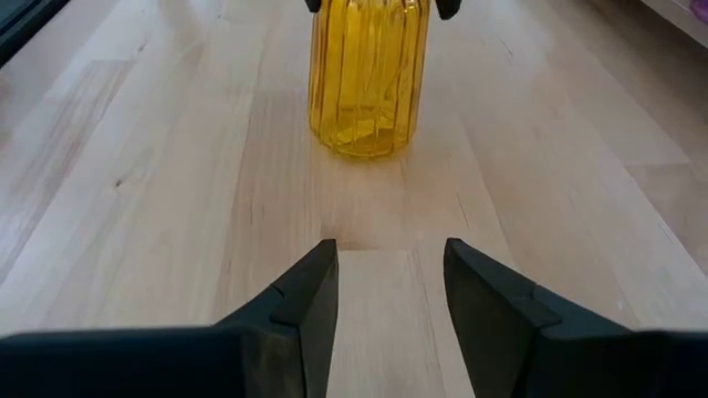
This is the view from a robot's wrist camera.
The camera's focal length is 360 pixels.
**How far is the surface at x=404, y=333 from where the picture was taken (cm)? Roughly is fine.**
roughly 15cm

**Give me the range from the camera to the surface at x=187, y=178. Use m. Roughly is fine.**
roughly 0.20m

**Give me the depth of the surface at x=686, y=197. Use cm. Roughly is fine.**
roughly 21cm

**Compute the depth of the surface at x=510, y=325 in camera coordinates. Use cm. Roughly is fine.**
roughly 7cm

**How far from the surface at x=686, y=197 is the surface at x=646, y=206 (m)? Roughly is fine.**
roughly 0.03m

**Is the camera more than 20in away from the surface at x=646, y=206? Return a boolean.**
false

